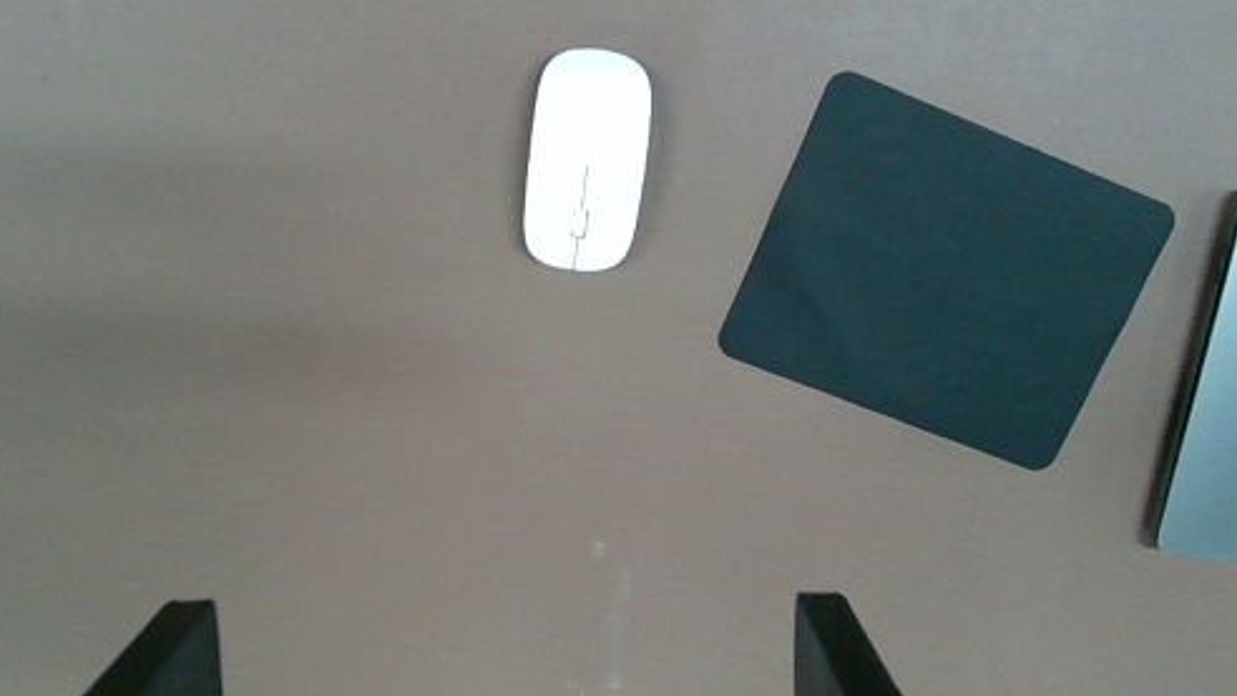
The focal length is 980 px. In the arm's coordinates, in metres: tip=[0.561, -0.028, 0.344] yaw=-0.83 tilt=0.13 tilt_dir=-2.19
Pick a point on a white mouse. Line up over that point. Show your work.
White mouse: pixel (592, 116)
Spot straight below the gripper: (535, 230)
Gap right in the picture ≈ 0.030 m
Gap up in the picture ≈ 0.057 m
Picture right, in the arm's axes = (cos(yaw), sin(yaw)) = (cos(-0.83), sin(-0.83)) = (0.675, -0.738)
Picture up, in the arm's axes = (-sin(yaw), cos(yaw)) = (0.738, 0.675)
Move = gap right · picture right + gap up · picture up = 0.030 · (0.675, -0.738) + 0.057 · (0.738, 0.675) = (0.062, 0.016) m
New position = tip + move = (0.561, -0.028) + (0.062, 0.016) = (0.623, -0.012) m
Distance to move = √(0.062² + 0.016²) = 0.064 m
Lined up to begin with (within 0.02 m)? 0.064 ≥ 0.02, so no
